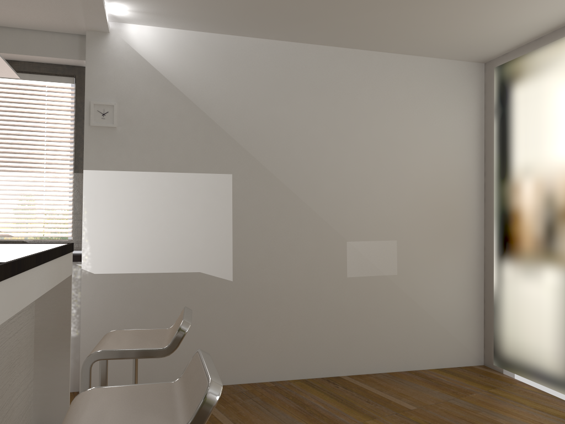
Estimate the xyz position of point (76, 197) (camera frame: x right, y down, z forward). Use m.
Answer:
(-1.60, -0.11, 3.81)

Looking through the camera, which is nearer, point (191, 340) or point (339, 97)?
point (191, 340)

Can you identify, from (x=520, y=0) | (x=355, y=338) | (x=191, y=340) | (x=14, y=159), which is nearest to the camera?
(x=520, y=0)

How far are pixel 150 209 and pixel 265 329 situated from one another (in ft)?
4.28

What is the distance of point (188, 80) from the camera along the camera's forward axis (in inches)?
149

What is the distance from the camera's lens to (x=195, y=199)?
12.4 feet

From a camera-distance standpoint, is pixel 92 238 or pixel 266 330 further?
pixel 266 330

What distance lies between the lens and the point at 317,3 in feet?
10.8

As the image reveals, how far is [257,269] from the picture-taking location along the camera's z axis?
12.8ft

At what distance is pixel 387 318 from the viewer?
419cm

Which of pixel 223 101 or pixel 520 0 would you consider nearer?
pixel 520 0

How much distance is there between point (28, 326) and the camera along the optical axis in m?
2.83

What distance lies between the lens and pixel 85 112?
11.7 feet

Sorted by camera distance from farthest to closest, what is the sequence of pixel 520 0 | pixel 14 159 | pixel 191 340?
pixel 14 159 → pixel 191 340 → pixel 520 0

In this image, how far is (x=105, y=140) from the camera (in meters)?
3.61

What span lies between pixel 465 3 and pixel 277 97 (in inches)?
59.8

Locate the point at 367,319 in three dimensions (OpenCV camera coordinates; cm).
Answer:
(72, 91, 414)

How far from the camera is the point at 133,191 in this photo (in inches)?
144

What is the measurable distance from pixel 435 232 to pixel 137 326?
262cm

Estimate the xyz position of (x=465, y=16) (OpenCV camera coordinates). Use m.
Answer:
(1.30, -1.39, 3.48)

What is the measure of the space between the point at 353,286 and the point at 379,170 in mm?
1016

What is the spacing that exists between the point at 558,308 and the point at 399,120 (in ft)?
6.32

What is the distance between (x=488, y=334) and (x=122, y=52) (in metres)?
3.88
